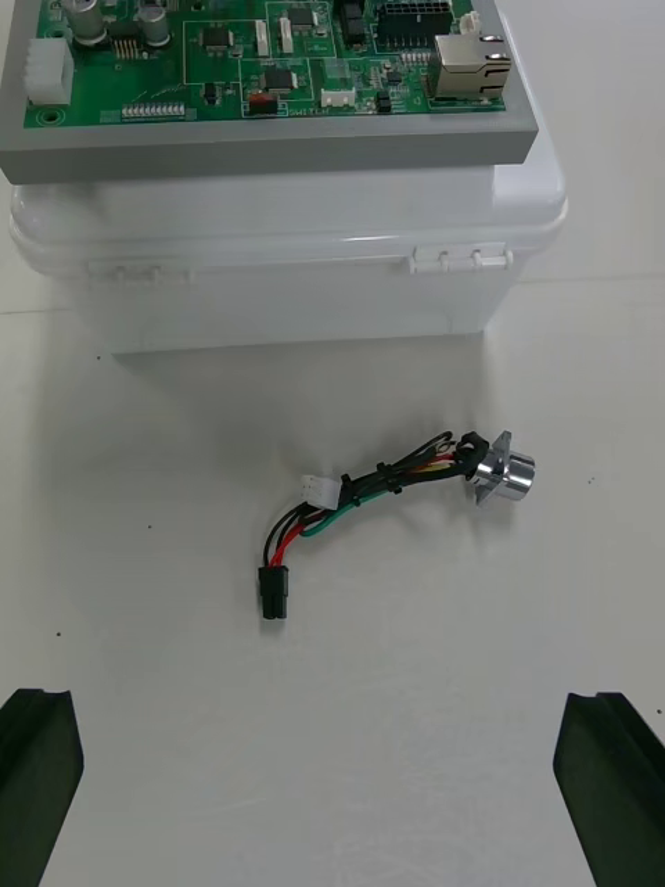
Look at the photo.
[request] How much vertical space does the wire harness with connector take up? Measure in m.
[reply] 0.042 meters
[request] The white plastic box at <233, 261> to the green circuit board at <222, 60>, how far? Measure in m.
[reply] 0.076 meters
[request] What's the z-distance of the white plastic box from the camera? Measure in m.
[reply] 0.247 meters
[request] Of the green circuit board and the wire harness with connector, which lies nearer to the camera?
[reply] the green circuit board
